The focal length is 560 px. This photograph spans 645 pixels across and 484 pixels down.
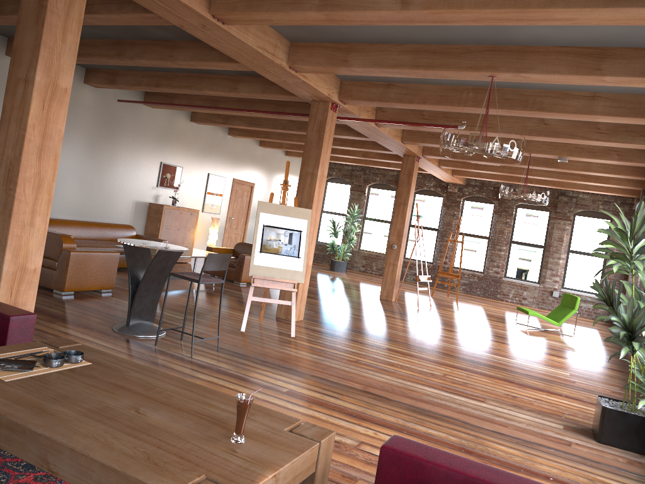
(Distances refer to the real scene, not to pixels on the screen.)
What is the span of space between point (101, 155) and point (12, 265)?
706 centimetres

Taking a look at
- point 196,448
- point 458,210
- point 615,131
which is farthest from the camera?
point 458,210

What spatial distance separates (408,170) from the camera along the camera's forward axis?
1173 cm

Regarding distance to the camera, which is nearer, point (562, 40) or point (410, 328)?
point (562, 40)

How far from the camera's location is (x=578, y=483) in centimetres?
376

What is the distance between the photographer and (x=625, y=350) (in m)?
4.58

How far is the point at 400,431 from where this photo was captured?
4.17m

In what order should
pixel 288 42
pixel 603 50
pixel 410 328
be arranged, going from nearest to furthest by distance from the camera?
pixel 603 50, pixel 288 42, pixel 410 328

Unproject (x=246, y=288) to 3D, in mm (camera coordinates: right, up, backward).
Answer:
(-1379, -1309, -10135)

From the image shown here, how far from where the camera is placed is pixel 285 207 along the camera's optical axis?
7.05m

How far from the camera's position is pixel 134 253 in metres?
5.86

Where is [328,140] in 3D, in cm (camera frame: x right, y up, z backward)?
(8, 107, -783)

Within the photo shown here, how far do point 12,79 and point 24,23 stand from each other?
0.39 m

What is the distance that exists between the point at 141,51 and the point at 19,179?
4.04 metres

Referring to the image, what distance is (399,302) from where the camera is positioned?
11.7m

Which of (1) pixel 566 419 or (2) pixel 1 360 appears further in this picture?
(1) pixel 566 419

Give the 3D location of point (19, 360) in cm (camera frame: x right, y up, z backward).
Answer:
(-144, -69, -266)

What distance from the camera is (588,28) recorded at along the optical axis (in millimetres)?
4626

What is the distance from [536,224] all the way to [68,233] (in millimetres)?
11716

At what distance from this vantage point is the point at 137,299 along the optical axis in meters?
5.68

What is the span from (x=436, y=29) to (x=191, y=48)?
126 inches

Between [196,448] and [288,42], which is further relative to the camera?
[288,42]

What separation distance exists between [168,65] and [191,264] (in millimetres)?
5913
